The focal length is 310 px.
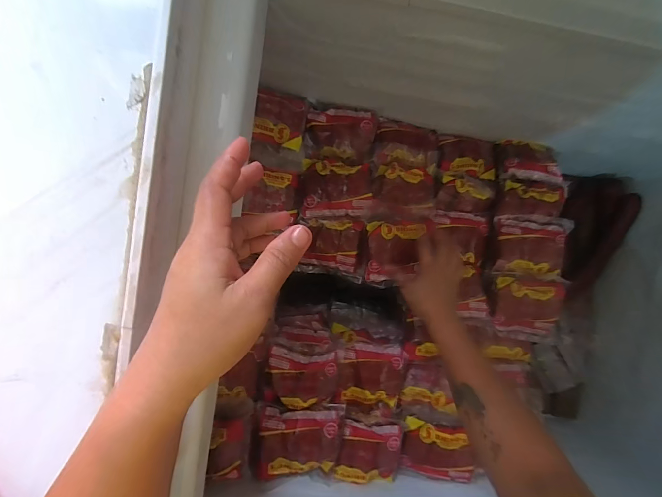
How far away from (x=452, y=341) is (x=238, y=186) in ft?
1.11

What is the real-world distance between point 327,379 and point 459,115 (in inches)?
19.28

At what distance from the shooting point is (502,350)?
0.58m

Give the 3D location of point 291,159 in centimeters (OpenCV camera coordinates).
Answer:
(-6.5, -14.7, 51.7)

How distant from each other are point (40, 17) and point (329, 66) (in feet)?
1.82

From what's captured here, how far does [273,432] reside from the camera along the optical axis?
0.46 meters

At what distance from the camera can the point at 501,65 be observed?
39.2 centimetres

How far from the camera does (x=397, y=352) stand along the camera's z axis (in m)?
0.53

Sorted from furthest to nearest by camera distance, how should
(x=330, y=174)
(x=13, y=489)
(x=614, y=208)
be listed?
1. (x=614, y=208)
2. (x=330, y=174)
3. (x=13, y=489)

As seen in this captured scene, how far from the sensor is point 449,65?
408mm

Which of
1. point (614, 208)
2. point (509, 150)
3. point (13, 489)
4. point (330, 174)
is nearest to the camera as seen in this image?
point (13, 489)

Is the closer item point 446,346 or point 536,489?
point 536,489

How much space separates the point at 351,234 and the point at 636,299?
642 mm

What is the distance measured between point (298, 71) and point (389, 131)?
19.0 centimetres

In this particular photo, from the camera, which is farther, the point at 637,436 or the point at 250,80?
the point at 637,436

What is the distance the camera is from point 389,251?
0.53 meters

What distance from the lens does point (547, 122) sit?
1.656ft

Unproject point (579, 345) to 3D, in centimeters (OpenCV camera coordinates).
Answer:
(60.4, 23.5, 76.0)

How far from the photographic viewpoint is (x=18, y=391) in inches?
8.04

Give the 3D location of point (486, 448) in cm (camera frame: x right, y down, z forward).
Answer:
(17.4, 22.4, 35.0)

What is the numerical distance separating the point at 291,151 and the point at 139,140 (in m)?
0.33

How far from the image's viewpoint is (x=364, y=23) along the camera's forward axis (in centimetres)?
34.9

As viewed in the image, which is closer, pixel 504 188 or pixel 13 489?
pixel 13 489
